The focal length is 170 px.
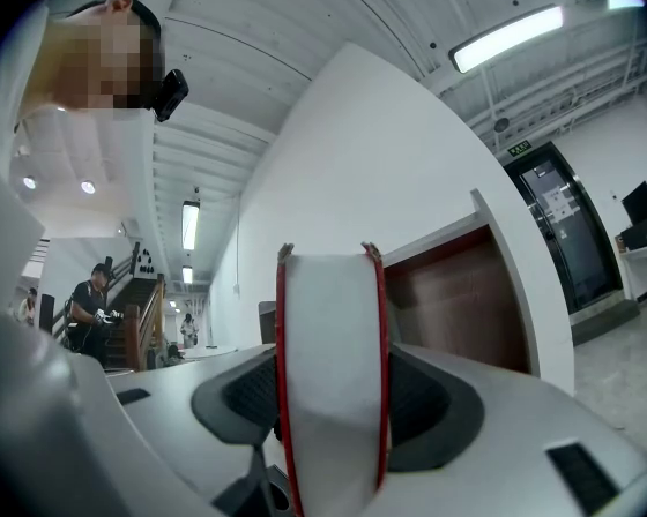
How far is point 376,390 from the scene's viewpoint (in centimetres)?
7.3

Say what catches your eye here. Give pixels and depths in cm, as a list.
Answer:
- white page block [332,375]: 7.6 cm

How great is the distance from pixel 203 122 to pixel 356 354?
7.042 feet

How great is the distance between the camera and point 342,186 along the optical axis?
0.63 meters

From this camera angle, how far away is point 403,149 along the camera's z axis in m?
0.44

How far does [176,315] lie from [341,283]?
23.723 ft

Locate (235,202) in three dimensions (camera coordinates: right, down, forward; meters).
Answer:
(-1.323, -0.836, 2.419)

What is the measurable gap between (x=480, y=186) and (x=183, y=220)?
9.168ft

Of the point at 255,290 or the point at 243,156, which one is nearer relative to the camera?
the point at 255,290

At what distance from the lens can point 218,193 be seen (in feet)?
7.17

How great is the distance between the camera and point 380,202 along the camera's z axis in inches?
19.49

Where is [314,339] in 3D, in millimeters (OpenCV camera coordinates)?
(-5, 40, 81)

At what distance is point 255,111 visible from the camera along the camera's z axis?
48.66 inches

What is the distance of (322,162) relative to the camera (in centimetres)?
75.9

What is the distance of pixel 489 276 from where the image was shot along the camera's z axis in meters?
0.25

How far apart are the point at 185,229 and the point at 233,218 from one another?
72.3cm

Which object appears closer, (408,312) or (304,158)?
(408,312)

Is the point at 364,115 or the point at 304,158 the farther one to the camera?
the point at 304,158
